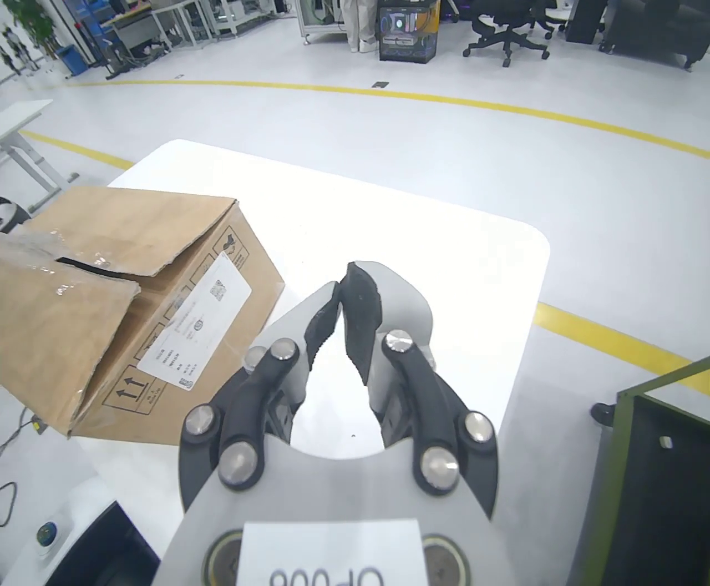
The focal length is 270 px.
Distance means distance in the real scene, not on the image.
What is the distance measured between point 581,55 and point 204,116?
11.095 feet

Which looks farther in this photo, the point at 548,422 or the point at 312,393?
the point at 548,422

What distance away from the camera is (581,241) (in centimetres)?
108.3

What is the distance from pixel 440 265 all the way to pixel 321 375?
226mm

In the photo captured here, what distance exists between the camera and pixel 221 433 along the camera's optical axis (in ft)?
0.220

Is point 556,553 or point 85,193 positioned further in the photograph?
point 556,553

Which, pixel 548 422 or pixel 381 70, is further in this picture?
pixel 381 70

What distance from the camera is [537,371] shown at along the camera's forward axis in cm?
84.8

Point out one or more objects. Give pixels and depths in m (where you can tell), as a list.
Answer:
- cart [654, 476]
- box [111, 288]: 0.231 m

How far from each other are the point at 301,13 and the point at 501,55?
86.79 inches

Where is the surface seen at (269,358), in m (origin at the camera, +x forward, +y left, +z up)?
(0.083, 0.024, -0.023)

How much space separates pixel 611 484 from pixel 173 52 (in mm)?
6164

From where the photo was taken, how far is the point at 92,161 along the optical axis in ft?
7.215

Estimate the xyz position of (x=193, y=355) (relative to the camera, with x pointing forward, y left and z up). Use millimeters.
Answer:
(267, 153, -70)

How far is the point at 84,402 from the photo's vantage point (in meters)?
0.186

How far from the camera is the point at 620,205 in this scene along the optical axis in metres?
1.156

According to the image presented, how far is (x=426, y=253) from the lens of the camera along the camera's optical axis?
0.401 m

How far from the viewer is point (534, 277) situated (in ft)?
1.149
